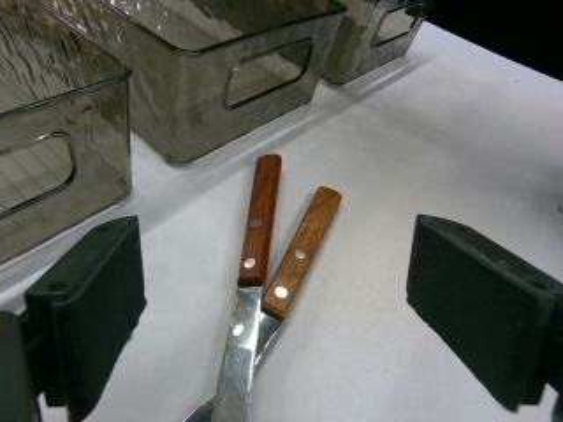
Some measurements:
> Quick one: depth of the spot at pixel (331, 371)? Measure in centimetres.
17.4 cm.
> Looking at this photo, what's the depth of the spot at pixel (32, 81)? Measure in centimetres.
23.2 cm.
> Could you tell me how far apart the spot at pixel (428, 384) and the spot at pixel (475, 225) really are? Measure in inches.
5.0 in.
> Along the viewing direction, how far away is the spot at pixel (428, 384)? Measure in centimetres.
18.2 cm.
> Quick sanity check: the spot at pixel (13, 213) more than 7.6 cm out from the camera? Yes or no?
Yes.
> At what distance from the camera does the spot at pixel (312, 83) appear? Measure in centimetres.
30.5 cm.
